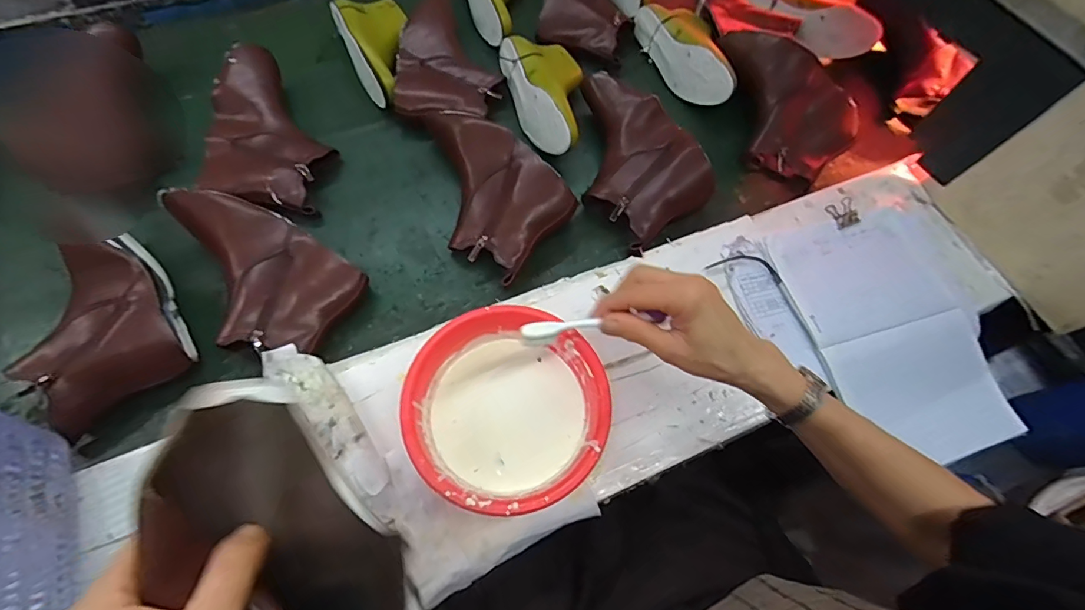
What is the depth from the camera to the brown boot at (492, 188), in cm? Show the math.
Edges: (420, 117), (549, 233)
True size parallel to the image plane ≈ 23.3 cm
Size in pixels = √((549 − 420)² + (233 − 117)²) = 173 px
Focal length ≈ 460 px
Distance = focal length × true size ÷ size in pixels = 460 × 23.3 ÷ 173 = 62.0 cm
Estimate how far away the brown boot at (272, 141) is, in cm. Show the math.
Edges: (267, 49), (230, 195)
True size parallel to the image plane ≈ 21.5 cm
Size in pixels = √((267 − 230)² + (195 − 49)²) = 151 px
Distance = focal length × true size ÷ size in pixels = 460 × 21.5 ÷ 151 = 65.5 cm
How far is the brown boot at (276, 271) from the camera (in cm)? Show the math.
Edges: (159, 193), (340, 318)
True size parallel to the image plane ≈ 26.3 cm
Size in pixels = √((340 − 159)² + (318 − 193)²) = 220 px
Distance = focal length × true size ÷ size in pixels = 460 × 26.3 ÷ 220 = 55.0 cm
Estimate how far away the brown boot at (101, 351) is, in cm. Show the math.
Edges: (5, 375), (167, 272)
True size parallel to the image plane ≈ 21.5 cm
Size in pixels = √((167 − 5)² + (375 − 272)²) = 192 px
Distance = focal length × true size ÷ size in pixels = 460 × 21.5 ÷ 192 = 51.5 cm
